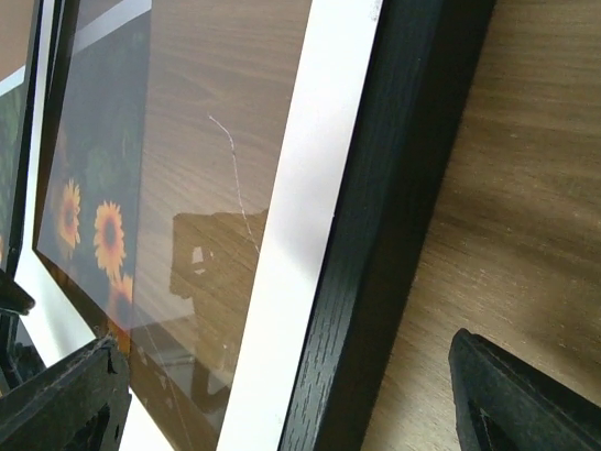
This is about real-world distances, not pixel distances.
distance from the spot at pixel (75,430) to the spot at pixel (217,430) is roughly 12.7 centimeters
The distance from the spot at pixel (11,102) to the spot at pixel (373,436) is 50.1 centimeters.
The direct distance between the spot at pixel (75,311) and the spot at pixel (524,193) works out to 29.9 centimeters.
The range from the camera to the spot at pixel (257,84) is 17.4 centimeters.
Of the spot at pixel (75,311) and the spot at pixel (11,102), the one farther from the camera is the spot at pixel (11,102).
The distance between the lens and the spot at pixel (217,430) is 18.8 centimeters.
